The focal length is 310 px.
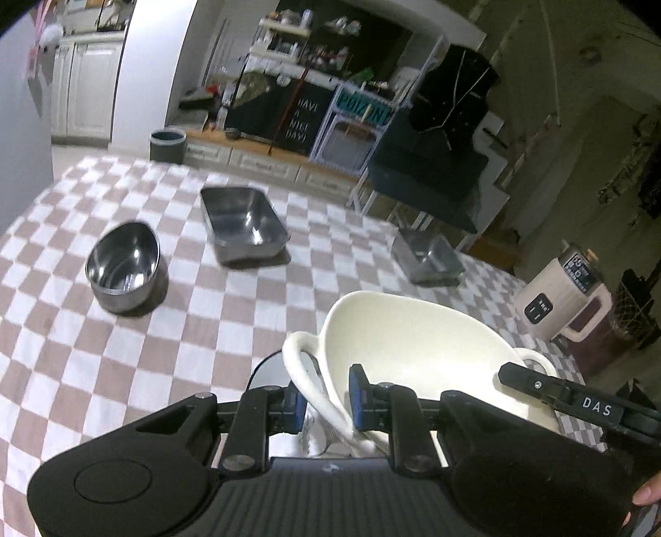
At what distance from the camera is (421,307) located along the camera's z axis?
21.1 cm

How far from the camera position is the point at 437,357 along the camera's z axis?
8.25 inches

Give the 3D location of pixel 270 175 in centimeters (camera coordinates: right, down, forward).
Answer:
(-41.2, -87.8, 198.9)

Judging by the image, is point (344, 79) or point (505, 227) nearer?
point (344, 79)

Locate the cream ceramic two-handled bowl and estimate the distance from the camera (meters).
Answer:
(413,343), 0.208 meters

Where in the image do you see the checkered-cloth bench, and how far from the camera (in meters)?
[165,351], 0.279 meters

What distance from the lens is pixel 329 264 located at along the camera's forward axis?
1.539 feet

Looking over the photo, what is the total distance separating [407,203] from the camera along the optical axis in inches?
69.28

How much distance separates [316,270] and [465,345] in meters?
0.276

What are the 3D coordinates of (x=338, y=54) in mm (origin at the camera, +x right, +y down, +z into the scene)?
(56, -1598, 1524)

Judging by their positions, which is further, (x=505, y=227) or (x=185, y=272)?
(x=505, y=227)

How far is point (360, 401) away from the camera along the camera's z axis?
104 millimetres

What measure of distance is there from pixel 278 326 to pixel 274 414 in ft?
0.870

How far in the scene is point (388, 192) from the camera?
1.720 metres

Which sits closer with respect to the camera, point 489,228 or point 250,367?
point 250,367

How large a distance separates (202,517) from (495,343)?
0.226 m

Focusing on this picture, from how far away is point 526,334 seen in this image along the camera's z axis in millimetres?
583

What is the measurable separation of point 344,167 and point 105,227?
1.899 m

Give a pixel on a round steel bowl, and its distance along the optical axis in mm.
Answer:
(124, 264), 311 mm

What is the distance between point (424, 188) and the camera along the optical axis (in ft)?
6.426
